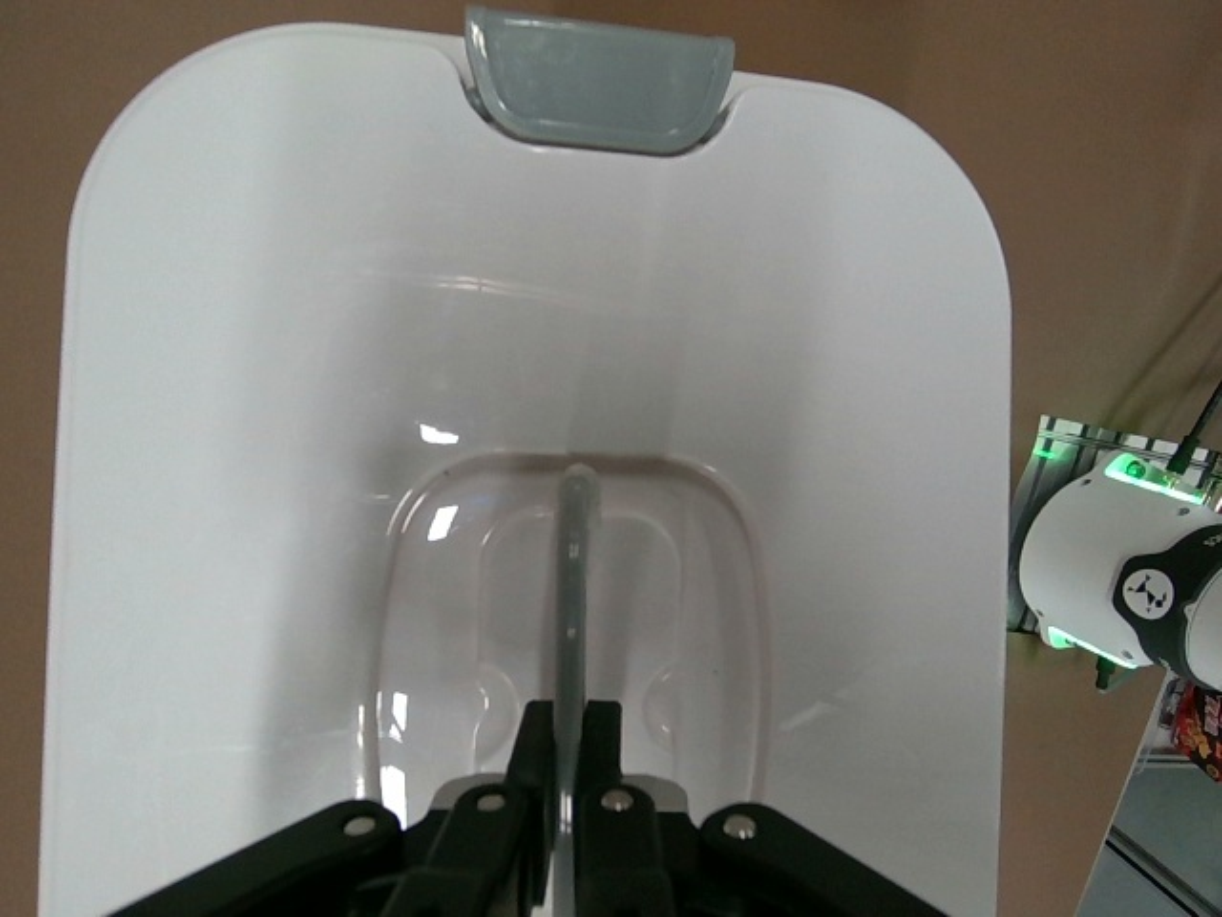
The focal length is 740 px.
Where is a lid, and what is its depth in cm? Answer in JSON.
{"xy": [249, 478], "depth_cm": 18.0}
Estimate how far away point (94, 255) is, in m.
0.160
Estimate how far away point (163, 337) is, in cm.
16.8
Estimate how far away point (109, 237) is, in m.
0.160
